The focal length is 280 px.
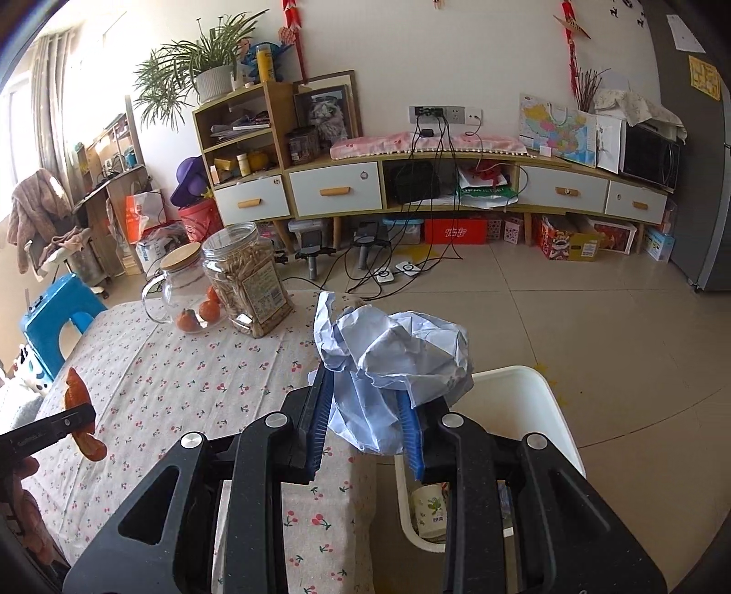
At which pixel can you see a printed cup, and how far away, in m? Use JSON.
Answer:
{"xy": [430, 507], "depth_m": 0.337}

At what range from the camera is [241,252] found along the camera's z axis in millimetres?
340

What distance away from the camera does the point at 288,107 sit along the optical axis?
3.319 feet

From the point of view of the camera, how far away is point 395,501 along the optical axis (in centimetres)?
44.1

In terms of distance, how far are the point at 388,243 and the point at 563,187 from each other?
80.0cm

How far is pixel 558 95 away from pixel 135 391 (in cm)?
176.6

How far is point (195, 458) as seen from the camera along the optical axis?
55 mm

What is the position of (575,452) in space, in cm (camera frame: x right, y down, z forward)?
(25.0, 18.3, 22.9)

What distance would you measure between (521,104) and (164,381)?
1561 millimetres

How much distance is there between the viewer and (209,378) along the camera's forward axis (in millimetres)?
340

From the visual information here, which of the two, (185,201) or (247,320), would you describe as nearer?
(247,320)

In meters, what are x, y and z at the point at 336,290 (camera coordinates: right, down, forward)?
(-0.105, -0.031, 1.028)

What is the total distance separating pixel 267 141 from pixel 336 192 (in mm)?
527

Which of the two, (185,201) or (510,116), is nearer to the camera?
(510,116)

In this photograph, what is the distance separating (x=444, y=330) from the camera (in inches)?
4.60

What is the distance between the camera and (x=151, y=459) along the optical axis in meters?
0.233

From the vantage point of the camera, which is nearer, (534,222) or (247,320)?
(247,320)

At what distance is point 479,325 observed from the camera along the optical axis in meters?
0.793
